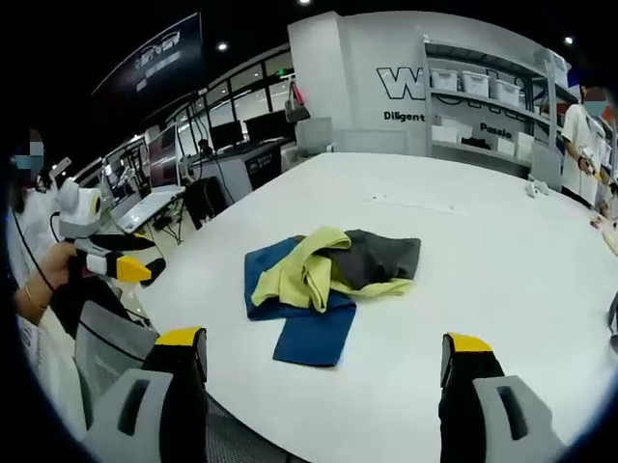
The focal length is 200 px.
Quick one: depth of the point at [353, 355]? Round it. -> Estimated at 23 cm.
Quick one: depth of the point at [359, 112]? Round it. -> Estimated at 227 cm.
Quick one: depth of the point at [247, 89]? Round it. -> Estimated at 308 cm.
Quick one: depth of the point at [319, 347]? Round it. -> Estimated at 24 cm.
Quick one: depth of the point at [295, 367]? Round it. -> Estimated at 22 cm.
